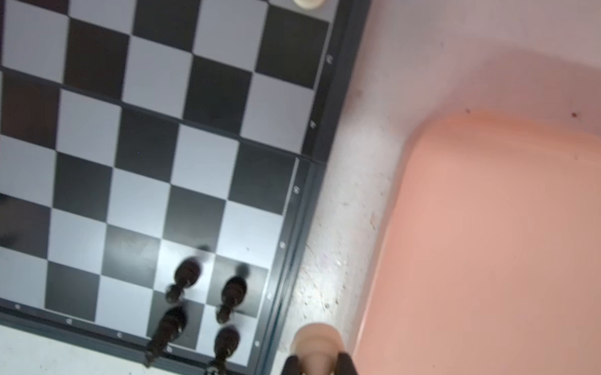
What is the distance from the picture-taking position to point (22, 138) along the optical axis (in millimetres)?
166

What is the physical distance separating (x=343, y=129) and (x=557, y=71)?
0.107 metres

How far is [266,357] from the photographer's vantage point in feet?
0.600

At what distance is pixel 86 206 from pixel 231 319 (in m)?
0.089

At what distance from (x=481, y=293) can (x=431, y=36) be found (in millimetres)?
131

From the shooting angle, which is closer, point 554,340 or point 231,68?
point 231,68

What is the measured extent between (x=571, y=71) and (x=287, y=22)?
0.452 feet

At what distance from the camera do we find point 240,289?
17.1 cm

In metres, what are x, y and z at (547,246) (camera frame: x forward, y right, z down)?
(0.176, 0.131, 0.029)

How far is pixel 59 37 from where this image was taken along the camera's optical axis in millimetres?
154

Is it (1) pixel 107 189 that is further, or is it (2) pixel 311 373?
(1) pixel 107 189

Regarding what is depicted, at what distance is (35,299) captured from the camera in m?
0.187

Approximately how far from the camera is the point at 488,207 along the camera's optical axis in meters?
0.174

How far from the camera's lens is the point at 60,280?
0.602 ft

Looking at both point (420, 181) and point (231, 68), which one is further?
point (420, 181)

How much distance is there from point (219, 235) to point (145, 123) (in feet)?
0.195

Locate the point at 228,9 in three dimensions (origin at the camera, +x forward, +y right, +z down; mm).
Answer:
(145, -30, -71)

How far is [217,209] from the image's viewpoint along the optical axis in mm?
166

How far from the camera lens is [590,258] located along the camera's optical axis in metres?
0.176

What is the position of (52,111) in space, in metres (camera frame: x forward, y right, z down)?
(0.162, -0.113, -0.033)

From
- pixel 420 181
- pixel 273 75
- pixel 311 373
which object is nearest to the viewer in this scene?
pixel 311 373

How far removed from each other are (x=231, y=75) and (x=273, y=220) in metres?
0.065

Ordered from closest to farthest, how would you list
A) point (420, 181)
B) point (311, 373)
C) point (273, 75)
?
point (311, 373)
point (273, 75)
point (420, 181)
